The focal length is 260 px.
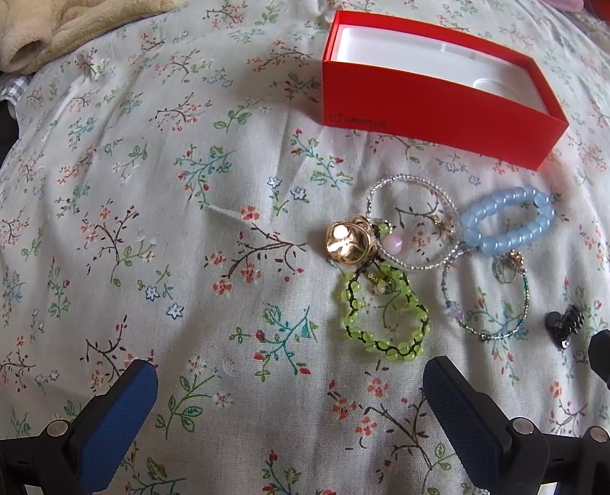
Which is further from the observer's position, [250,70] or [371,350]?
[250,70]

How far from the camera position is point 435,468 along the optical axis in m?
0.117

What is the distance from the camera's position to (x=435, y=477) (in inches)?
4.51

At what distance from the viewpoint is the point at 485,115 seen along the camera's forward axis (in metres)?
0.169

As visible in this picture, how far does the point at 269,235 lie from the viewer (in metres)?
0.179

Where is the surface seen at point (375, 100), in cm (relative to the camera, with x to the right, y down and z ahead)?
(4.8, -9.9, 18.9)

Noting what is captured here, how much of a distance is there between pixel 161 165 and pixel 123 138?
7.1cm

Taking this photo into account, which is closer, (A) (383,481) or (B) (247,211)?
(A) (383,481)

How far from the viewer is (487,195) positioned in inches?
7.38

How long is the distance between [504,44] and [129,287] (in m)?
0.472

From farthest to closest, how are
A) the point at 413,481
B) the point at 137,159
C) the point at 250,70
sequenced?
1. the point at 250,70
2. the point at 137,159
3. the point at 413,481

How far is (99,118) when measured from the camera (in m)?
0.279

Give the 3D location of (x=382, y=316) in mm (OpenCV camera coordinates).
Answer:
(42, 36, 159)

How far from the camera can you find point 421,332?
0.493 ft

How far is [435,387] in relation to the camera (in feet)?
0.310

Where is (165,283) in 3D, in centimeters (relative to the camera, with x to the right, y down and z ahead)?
(-8.2, 2.0, 16.9)

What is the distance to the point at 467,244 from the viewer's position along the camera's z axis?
172mm

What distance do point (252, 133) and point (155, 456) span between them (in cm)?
21.7

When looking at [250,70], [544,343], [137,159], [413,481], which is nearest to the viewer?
[413,481]

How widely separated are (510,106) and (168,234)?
238 mm

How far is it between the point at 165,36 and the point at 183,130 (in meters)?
0.232

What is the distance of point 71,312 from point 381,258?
0.676ft

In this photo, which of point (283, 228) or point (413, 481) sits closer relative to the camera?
point (413, 481)
